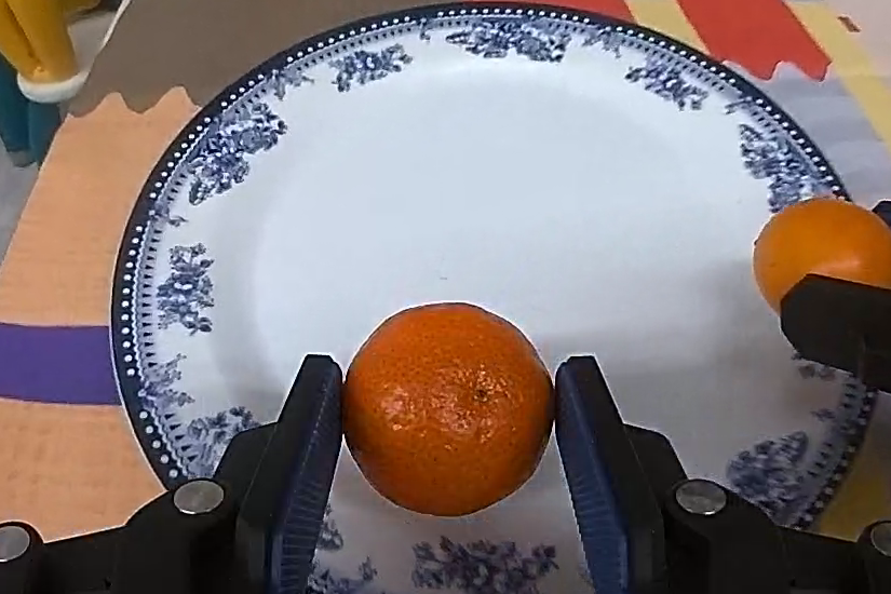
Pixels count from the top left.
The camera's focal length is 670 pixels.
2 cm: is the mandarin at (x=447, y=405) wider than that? Yes
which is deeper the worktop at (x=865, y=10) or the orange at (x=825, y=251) The worktop
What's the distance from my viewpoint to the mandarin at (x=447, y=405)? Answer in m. 0.104 m
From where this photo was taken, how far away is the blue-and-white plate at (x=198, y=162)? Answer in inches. 7.9 in
